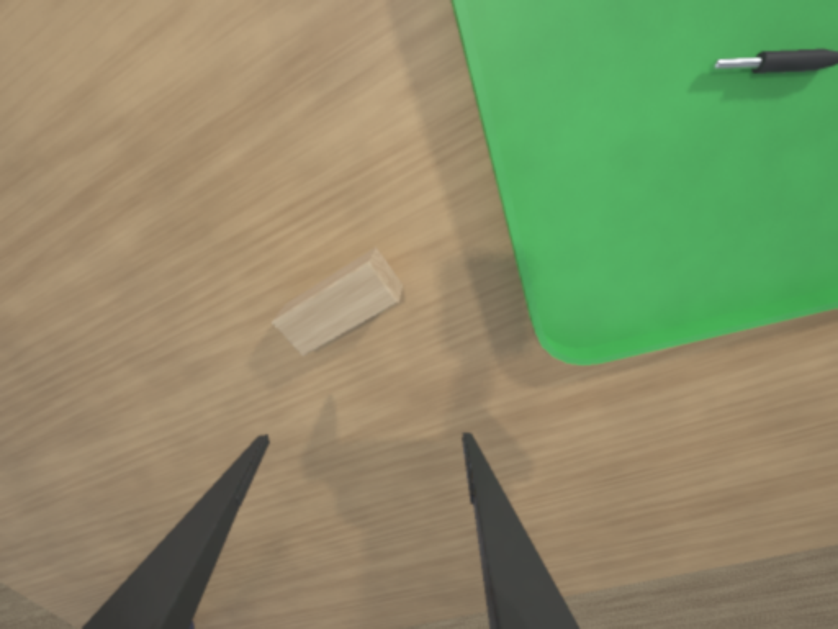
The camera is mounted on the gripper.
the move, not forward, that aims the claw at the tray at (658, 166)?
For the TCP to aim directly at the tray, the required in-plane correction is 139 mm to the right and 95 mm up.

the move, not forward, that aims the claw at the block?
For the TCP to aim directly at the block, the required in-plane correction is 21 mm to the left and 28 mm up.

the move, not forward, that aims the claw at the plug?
For the TCP to aim directly at the plug, the required in-plane correction is 173 mm to the right and 137 mm up.

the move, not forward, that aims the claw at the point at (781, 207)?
For the TCP to aim directly at the point at (781, 207), the required in-plane correction is 205 mm to the right and 76 mm up.

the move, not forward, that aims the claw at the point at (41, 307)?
For the TCP to aim directly at the point at (41, 307), the required in-plane correction is 223 mm to the left and 7 mm up.

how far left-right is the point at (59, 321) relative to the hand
Lining my fingers up with the point at (59, 321) takes a sideways move of 216 mm to the left.

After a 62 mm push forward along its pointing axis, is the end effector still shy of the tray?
yes

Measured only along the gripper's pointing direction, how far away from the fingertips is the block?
The approach-axis offset between the TCP and the block is 71 mm.

